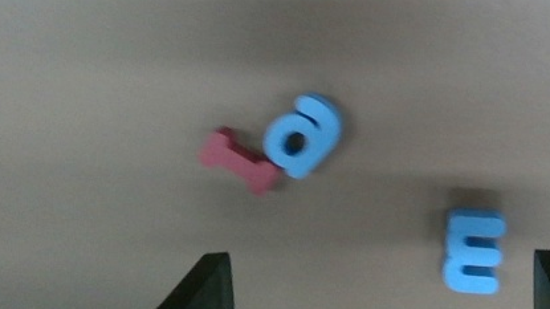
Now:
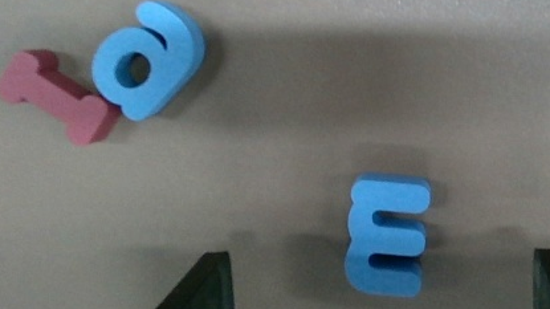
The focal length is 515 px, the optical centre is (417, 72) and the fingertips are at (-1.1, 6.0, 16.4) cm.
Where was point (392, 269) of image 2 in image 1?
[478, 275]
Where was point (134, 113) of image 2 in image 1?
[294, 173]
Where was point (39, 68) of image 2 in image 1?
[226, 143]
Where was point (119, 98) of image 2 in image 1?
[284, 163]
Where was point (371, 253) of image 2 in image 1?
[463, 265]
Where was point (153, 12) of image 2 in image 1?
[306, 103]
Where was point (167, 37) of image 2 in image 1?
[318, 120]
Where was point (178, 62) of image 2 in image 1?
[325, 137]
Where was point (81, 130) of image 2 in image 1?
[257, 184]
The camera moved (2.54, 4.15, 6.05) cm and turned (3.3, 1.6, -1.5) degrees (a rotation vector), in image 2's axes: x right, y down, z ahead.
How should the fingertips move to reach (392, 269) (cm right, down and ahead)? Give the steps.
In image 1: (478, 275)
Lens distortion: small
Corrected for the turn = (478, 275) rotated by (-3.3, -1.6, 1.5) degrees = (459, 311)
Disparity in x = 459 − 392 = 67 px
Pixels from centre = 459 − 417 = 42 px
Depth = (focal length × move right − pixels from centre × move ahead) ÷ disparity = (515 × 2.54 − 42 × 6.05) ÷ 67 = (1308.1 − 254.1) ÷ 67 = 1054 ÷ 67 = 15.7 cm
Right of the camera = (x − centre x) × depth ÷ focal length = (392 − 417) × 15.7 ÷ 515 = -0.8 cm
Down from the camera = (y − centre y) × depth ÷ focal length = (269 − 72) × 15.7 ÷ 515 = 6.0 cm
Offset = (right, down, depth) − fingertips = (-0.8, 6.0, 15.7) − (-1.1, 6.0, 16.4) = (0.3, 0.0, -0.7) cm
Between the fingers? yes
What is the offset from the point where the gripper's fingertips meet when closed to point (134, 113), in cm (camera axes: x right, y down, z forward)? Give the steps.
In image 1: (294, 173)
Lens distortion: small
Corrected for the turn = (294, 173) rotated by (-3.3, -1.6, 1.5) degrees = (274, 202)
Disparity in x = 274 − 134 = 140 px
Pixels from centre = 274 − 417 = -143 px
Depth = (focal length × move right − pixels from centre × move ahead) ÷ disparity = (515 × 2.54 − (-143) × 6.05) ÷ 140 = (1308.1 − (-865.15)) ÷ 140 = 2173.25 ÷ 140 = 15.5 cm
Right of the camera = (x − centre x) × depth ÷ focal length = (134 − 417) × 15.5 ÷ 515 = -8.5 cm
Down from the camera = (y − centre y) × depth ÷ focal length = (113 − 72) × 15.5 ÷ 515 = 1.2 cm
Offset = (right, down, depth) − fingertips = (-8.5, 1.2, 15.5) − (-1.1, 6.0, 16.4) = (-7.4, -4.8, -0.9) cm
Between the fingers? no
